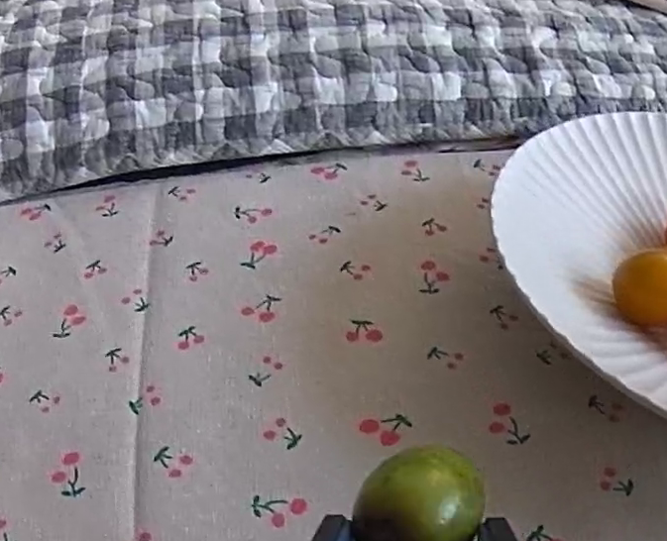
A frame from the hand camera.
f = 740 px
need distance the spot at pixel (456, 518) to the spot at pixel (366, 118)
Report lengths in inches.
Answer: roughly 10.5 in
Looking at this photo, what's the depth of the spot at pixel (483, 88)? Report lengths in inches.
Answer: Looks like 15.2 in.
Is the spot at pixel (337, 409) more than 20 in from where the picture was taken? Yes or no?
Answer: no
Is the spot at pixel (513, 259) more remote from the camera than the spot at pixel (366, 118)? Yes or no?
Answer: no
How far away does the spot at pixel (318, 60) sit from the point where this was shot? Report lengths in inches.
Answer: Roughly 15.2 in.
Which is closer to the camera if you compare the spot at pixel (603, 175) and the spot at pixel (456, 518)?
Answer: The spot at pixel (456, 518) is in front.
